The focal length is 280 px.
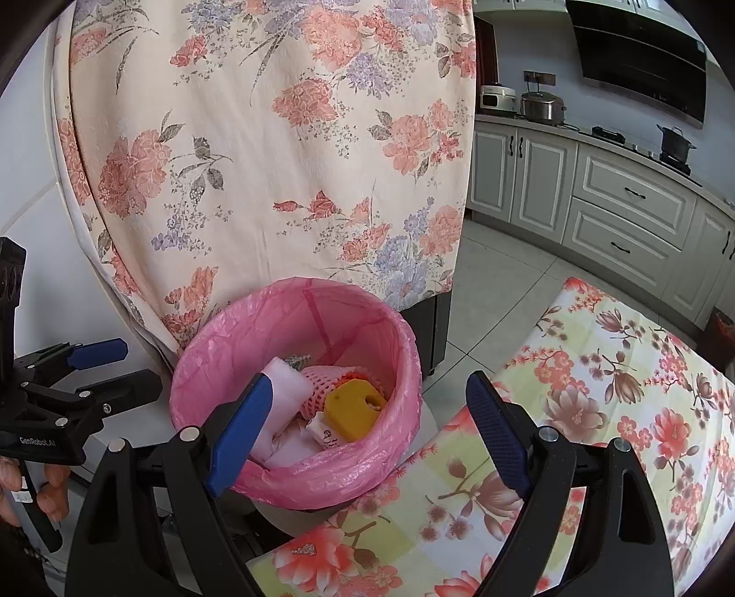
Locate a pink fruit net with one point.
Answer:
[321,381]

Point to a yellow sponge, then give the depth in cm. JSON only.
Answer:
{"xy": [351, 411], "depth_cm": 25.0}

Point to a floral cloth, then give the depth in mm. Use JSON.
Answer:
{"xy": [275, 137], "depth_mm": 306}

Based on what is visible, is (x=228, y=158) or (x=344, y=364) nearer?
(x=228, y=158)

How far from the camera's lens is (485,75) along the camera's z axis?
1.50 m

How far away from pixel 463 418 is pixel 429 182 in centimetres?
42.9

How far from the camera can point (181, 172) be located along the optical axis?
9.92 inches

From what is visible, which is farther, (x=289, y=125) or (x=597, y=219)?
(x=597, y=219)

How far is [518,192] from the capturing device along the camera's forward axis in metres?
1.47

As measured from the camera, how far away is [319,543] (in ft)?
0.57

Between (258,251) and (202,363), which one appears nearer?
(202,363)

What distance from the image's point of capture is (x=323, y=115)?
30.8cm

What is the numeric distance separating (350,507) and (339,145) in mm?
420

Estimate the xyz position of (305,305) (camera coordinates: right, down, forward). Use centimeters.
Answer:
(-7.8, 0.2, 34.1)

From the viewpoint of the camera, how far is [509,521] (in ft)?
0.54

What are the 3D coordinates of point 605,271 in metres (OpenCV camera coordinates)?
(1.366, -0.188, 1.211)

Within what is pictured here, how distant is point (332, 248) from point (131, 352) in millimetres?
342

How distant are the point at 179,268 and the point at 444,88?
537 millimetres

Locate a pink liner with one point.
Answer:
[394, 348]

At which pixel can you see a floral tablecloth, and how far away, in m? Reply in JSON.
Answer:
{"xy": [597, 391], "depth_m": 0.235}

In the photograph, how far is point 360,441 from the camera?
0.17 meters

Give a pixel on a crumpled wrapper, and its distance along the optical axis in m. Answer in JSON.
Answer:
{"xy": [326, 434], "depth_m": 0.261}

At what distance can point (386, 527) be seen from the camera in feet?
0.59
